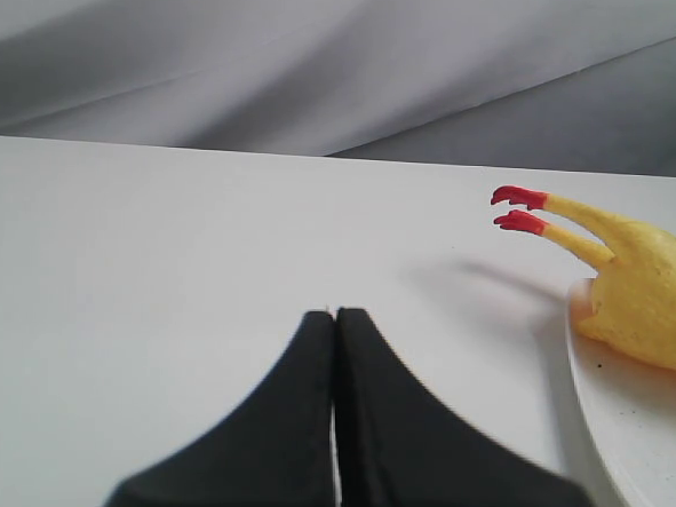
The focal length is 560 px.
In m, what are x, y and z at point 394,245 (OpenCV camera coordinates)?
(0.051, -0.007, 0.513)

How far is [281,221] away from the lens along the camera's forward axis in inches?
21.38

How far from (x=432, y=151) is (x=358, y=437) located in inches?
33.96

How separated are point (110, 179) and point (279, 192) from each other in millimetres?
184

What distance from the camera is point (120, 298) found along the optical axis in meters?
0.43

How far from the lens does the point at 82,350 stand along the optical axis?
383 millimetres

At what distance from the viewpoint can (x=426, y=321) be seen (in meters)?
0.42

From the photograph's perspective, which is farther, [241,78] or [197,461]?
[241,78]

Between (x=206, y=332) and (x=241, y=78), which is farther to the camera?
(x=241, y=78)

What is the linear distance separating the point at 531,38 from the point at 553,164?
20.6cm

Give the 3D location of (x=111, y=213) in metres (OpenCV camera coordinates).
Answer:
(-0.218, -0.039, 0.541)

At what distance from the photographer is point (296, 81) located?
2.757ft

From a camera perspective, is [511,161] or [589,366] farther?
[511,161]

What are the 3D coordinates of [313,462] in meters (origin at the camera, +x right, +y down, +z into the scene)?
(-0.003, 0.023, 0.063)

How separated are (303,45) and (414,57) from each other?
16.3 cm

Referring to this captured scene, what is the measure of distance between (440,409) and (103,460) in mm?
287

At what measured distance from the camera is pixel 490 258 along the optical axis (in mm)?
503

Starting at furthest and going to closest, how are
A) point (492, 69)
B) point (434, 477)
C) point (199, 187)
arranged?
point (492, 69) → point (199, 187) → point (434, 477)

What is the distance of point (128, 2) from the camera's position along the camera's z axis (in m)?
0.77

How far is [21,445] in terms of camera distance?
0.32 metres

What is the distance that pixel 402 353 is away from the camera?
1.296ft

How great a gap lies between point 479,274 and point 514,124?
1.533 feet

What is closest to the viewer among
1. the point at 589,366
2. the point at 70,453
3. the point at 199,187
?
the point at 70,453
